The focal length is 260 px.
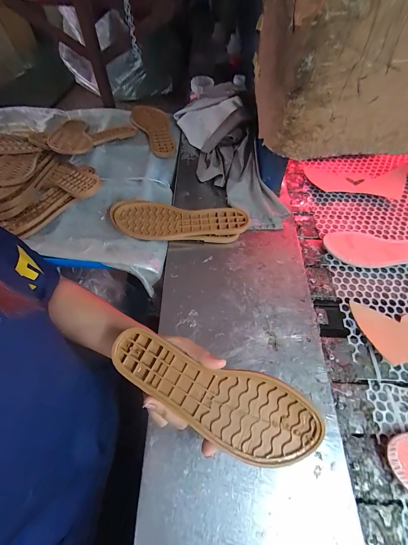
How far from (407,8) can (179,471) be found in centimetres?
56.2

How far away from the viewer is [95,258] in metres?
0.421

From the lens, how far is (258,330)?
1.242ft

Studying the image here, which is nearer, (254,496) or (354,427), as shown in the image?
(254,496)

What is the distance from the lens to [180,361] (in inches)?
11.35

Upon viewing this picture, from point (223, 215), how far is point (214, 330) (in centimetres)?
21.3

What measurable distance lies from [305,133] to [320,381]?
361 millimetres

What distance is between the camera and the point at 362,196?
55.2 cm

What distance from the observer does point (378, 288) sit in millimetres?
439

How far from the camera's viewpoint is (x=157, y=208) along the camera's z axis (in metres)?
0.486

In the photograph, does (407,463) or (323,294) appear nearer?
(407,463)

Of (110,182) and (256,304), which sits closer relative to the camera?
(256,304)

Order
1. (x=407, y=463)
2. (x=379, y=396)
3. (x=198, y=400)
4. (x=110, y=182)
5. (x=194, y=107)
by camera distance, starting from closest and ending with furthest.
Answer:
(x=198, y=400), (x=407, y=463), (x=379, y=396), (x=110, y=182), (x=194, y=107)

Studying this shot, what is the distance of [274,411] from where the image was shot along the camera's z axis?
0.272 meters

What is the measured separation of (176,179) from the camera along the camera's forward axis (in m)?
0.567

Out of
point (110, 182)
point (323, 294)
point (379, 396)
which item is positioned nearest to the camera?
point (379, 396)

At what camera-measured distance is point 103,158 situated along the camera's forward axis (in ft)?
2.049

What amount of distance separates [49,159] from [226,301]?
49.0cm

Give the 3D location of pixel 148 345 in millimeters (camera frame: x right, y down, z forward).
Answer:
(-64, 86, 298)

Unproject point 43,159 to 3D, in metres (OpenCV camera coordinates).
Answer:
(-0.344, -0.241, 0.545)

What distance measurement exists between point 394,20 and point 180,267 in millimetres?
401

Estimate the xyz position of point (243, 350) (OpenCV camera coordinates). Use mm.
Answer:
(57, 111, 365)

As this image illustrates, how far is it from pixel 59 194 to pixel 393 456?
66.6 cm
